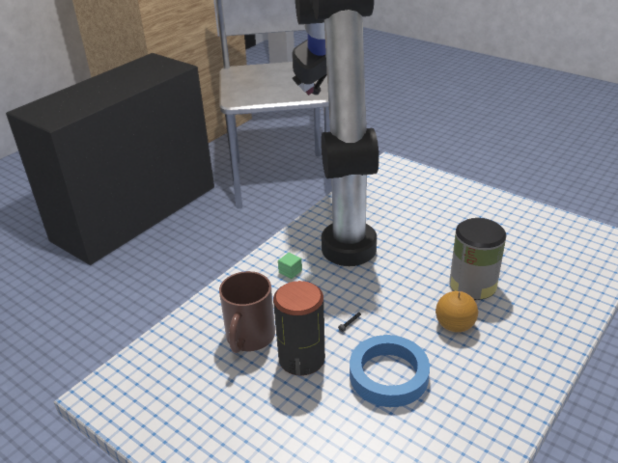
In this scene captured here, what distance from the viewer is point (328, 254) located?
3.562ft

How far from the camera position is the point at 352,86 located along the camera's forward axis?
944mm

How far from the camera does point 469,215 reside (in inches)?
46.95

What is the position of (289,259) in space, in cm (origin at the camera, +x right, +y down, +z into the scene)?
(-3.2, 4.6, 106.0)

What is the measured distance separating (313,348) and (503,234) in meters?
0.333

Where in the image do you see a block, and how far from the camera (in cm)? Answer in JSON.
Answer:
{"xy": [290, 265], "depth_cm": 104.8}

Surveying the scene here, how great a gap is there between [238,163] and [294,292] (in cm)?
222.3

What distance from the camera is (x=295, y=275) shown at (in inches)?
42.10

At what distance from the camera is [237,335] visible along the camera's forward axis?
0.922m

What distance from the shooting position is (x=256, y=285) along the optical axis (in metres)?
0.953

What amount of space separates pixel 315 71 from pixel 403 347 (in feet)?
1.757

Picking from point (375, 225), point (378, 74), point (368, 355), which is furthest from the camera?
point (378, 74)

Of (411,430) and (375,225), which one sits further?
(375,225)

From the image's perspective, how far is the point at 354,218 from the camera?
104.9cm

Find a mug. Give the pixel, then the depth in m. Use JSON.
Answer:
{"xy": [247, 316], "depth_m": 0.898}

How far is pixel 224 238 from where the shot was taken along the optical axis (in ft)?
8.364

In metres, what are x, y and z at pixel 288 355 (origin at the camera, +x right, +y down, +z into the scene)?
(-0.028, 0.167, 0.876)

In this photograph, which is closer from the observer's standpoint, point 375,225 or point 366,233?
point 366,233

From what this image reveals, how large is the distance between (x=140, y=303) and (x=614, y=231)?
1.606 meters
